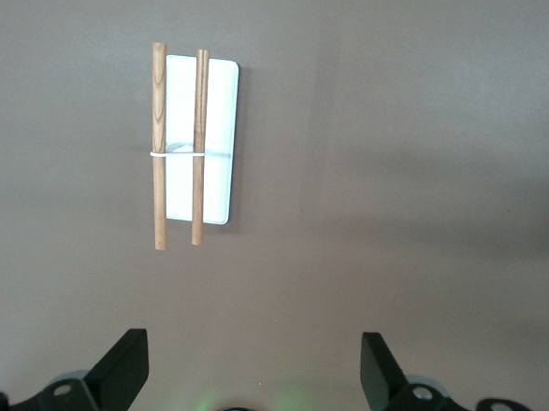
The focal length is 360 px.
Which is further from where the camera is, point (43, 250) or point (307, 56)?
point (43, 250)

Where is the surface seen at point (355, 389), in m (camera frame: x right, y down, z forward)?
(0.147, 0.332, 0.641)

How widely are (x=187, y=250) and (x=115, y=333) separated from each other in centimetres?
21.6

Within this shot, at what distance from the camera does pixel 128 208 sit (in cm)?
57.9

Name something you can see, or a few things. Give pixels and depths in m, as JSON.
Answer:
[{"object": "rack", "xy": [217, 138], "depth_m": 0.534}]

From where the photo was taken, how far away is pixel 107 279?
614 millimetres

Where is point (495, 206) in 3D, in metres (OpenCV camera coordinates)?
(0.335, 0.002, 0.542)

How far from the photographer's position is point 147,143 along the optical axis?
55.0cm

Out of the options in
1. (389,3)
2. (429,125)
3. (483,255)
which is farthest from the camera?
(483,255)

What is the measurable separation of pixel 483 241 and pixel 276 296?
13.42 inches

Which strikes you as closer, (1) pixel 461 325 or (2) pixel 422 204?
(2) pixel 422 204

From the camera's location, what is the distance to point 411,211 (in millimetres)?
552

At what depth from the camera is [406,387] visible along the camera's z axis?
11.1 cm

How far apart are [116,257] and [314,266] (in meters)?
0.329

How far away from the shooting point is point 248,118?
53.2cm

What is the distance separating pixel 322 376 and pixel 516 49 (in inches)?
23.25

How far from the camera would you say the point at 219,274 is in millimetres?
599

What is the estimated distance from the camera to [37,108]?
0.547 metres
